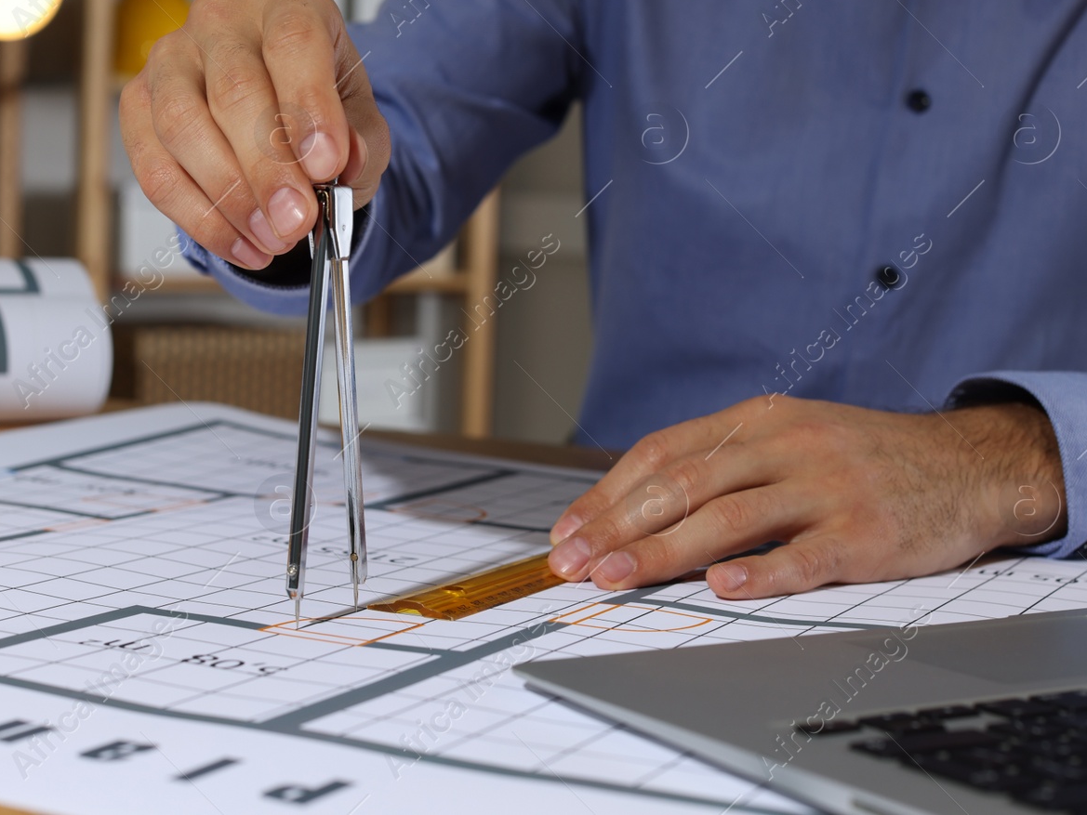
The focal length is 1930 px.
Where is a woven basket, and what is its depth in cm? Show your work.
Position in the image: (220, 366)
Opposite edges: (136, 361), (299, 373)
Size in the image = √((299 - 136)² + (373 - 361)²) = 163 px
Physical size ≈ 17.2 cm
Depth = focal length · physical size / size in the image = 1930 · 17.2 / 163 = 203.7 cm
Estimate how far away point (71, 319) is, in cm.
112.0
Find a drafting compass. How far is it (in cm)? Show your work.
Position in the image: (300, 506)
Opposite edges: (298, 619), (334, 185)
Size in the image = √((334 - 298)² + (619 - 185)²) = 435 px
Physical size ≈ 16.4 cm
Depth = focal length · physical size / size in the image = 1930 · 16.4 / 435 = 72.8 cm
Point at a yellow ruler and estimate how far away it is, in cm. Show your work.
Position in the image: (478, 591)
Opposite edges: (369, 607), (557, 574)
Size in the image = √((557 - 369)² + (607 - 574)²) = 191 px
Physical size ≈ 7.5 cm
Depth = focal length · physical size / size in the image = 1930 · 7.5 / 191 = 75.8 cm
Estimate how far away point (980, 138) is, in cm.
114.9
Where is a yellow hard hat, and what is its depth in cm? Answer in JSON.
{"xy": [146, 21], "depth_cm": 196.0}
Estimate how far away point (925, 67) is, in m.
1.16
